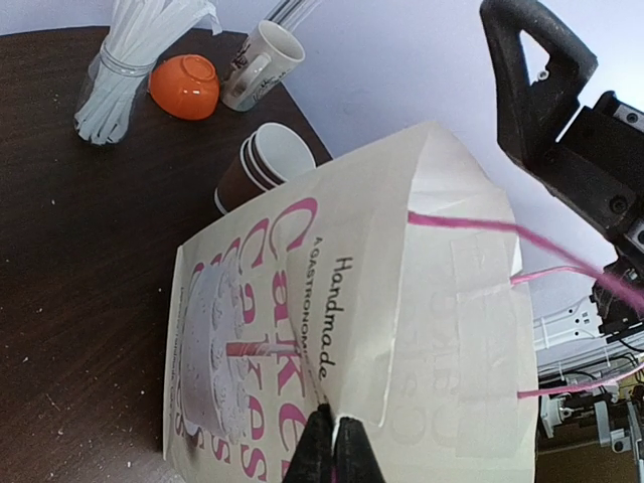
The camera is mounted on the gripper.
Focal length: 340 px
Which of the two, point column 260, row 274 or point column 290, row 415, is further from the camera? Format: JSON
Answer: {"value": "point column 260, row 274"}
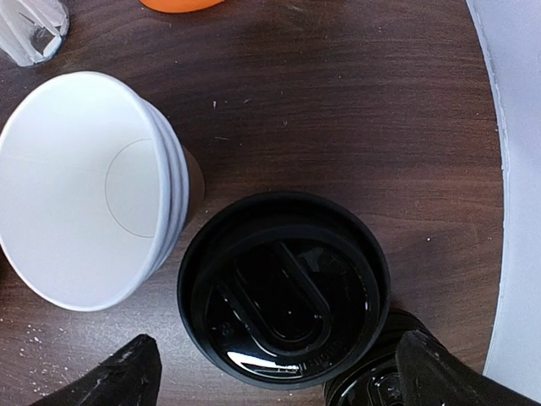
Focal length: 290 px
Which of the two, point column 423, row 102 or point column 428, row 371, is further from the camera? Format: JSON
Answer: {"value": "point column 423, row 102"}
